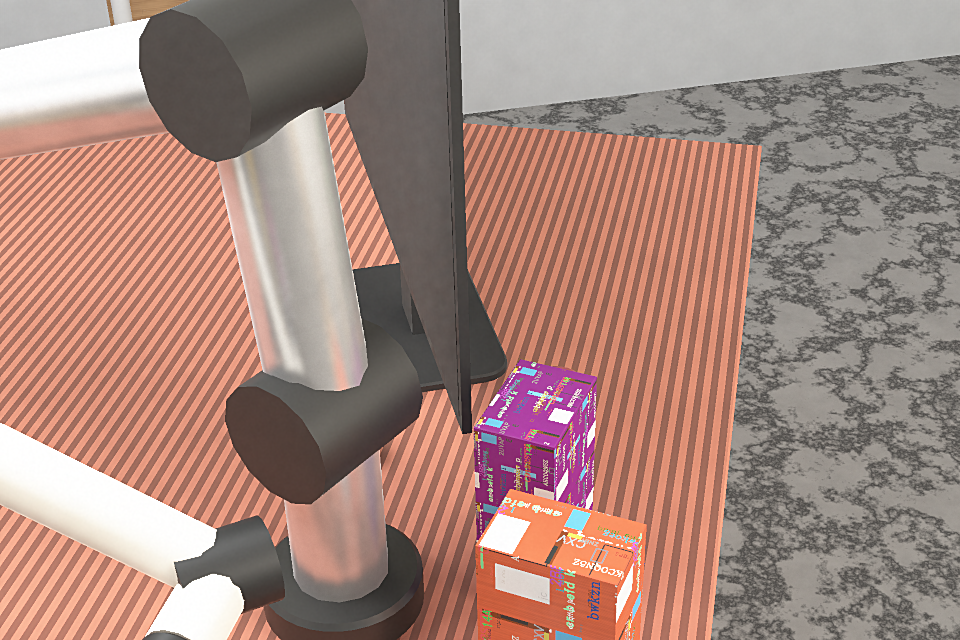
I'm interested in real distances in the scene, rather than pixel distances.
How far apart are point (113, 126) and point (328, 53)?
0.154 m

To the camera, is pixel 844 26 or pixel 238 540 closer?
pixel 238 540

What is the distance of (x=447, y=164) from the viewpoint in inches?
39.23

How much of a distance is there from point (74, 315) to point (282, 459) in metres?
0.561

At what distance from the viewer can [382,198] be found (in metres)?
1.375

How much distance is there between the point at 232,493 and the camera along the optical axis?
47.47 inches

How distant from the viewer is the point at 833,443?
2.512m

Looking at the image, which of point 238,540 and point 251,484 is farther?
point 251,484

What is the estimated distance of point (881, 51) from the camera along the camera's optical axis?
382.9 centimetres

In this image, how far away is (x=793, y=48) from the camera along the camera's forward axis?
3.762 meters

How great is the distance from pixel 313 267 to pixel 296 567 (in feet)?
0.876

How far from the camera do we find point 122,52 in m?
0.871

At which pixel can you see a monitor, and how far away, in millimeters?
(421,197), 1134 millimeters

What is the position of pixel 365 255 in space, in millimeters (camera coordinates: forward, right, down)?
(1525, -123, -69)

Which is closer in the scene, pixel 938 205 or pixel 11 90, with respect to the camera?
pixel 11 90

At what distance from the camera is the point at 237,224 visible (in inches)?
35.20

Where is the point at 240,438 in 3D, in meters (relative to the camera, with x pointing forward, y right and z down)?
(0.982, -0.166, 0.082)

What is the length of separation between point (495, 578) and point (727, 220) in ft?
2.476
